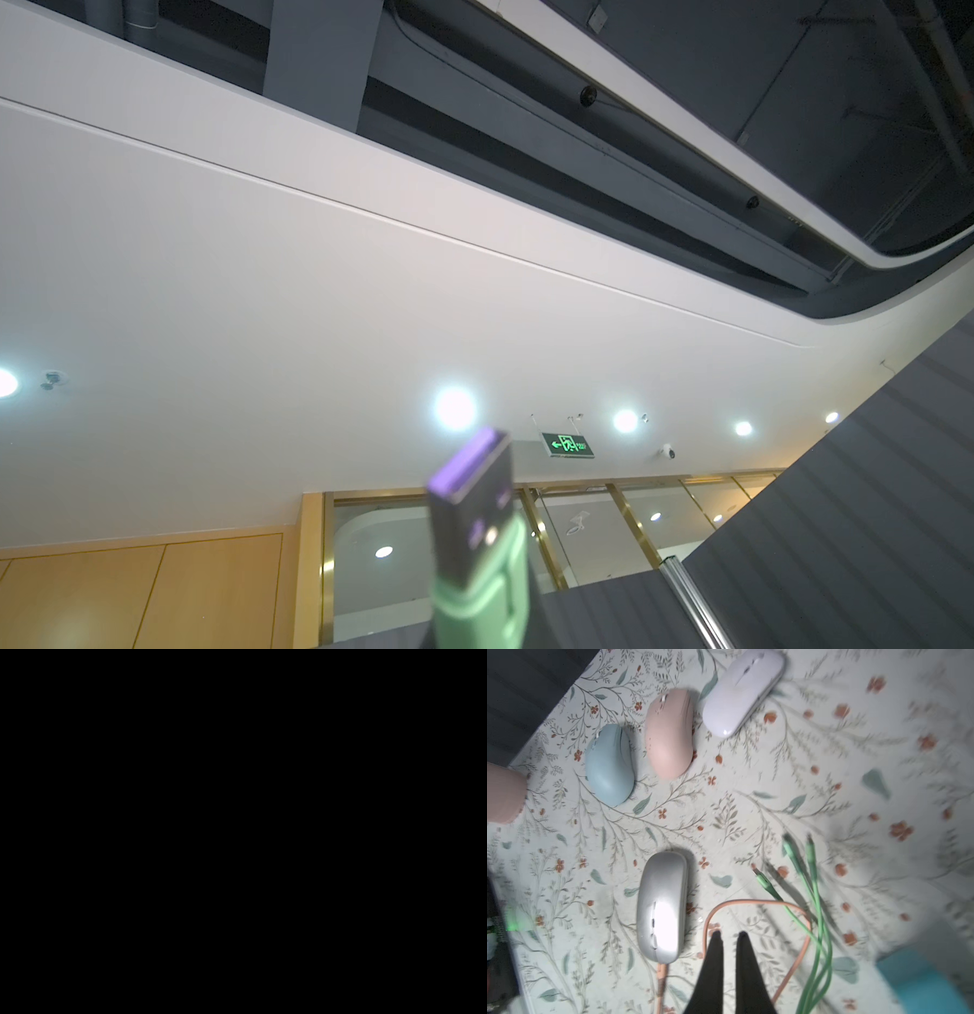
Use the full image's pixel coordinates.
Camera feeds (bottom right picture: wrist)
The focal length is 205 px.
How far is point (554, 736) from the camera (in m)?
0.356
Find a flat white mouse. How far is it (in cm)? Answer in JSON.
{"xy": [742, 691], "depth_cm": 22.7}
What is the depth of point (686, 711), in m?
0.248
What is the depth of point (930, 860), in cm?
17.3
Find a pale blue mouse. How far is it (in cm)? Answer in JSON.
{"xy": [610, 765], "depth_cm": 26.1}
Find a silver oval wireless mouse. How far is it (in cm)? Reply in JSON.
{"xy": [661, 906], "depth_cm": 21.6}
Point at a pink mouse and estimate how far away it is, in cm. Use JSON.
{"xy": [669, 734], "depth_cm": 23.7}
